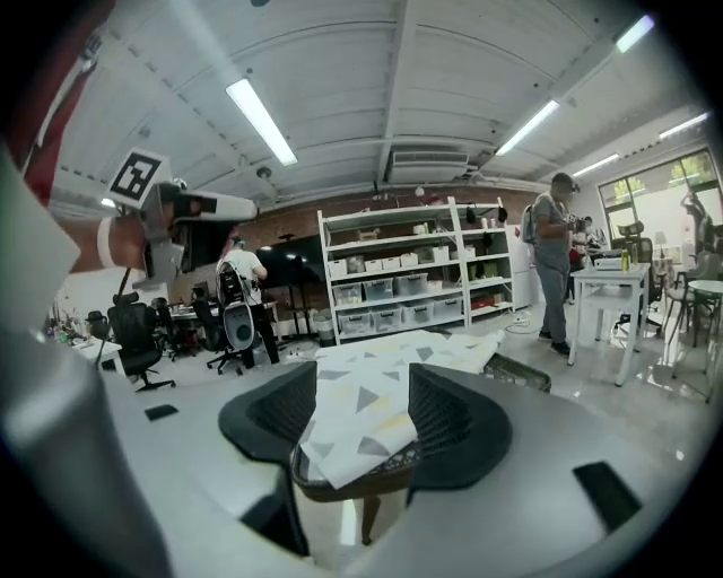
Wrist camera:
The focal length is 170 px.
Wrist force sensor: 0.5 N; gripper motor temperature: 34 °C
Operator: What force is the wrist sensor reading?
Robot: The wrist force sensor is reading 0.5 N.
Operator: How far is the point at x=338, y=307 from me, looking through this camera? A rough figure will do.
Robot: about 238 centimeters
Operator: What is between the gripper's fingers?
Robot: A white cloth with a grey and yellow triangle pattern.
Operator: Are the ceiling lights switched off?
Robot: No, they are on.
Operator: what depth is the tablecloth at x=384, y=362 at
A rough figure will do.
Robot: about 58 centimeters
Operator: How far into the scene is the point at x=289, y=239, counting from the camera? A rough figure will do.
Robot: about 266 centimeters
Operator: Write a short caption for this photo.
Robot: A robot gripper's view of a patterned cloth in a busy workshop with shelves, desks and people.
Operator: Estimate the distance from the camera to the point at x=428, y=133. A rough figure will do.
Robot: about 190 centimeters
